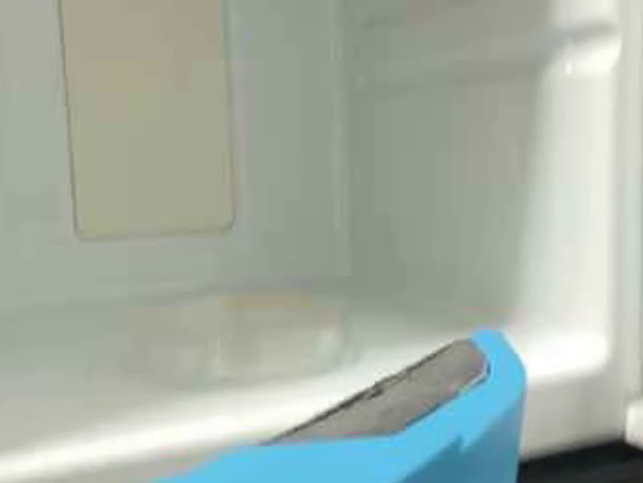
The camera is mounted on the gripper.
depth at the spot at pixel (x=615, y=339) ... 35.5 cm
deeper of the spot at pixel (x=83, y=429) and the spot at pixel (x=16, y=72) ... The spot at pixel (x=16, y=72)
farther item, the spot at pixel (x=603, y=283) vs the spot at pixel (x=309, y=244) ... The spot at pixel (x=309, y=244)
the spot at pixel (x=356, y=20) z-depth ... 54.1 cm
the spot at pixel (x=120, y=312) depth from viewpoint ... 49.2 cm
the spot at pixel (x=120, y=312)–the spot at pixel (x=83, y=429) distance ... 20.5 cm
